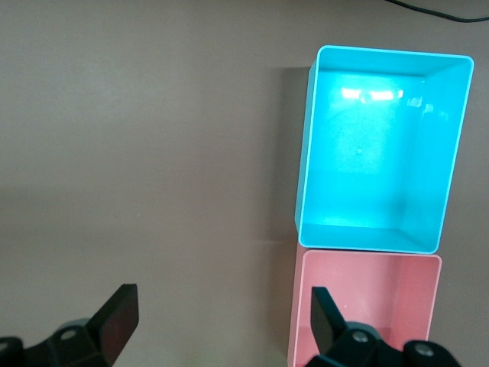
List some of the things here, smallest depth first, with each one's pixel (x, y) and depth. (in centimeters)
1. blue plastic bin: [383, 128], 56.1 cm
2. pink plastic bin: [394, 293], 61.9 cm

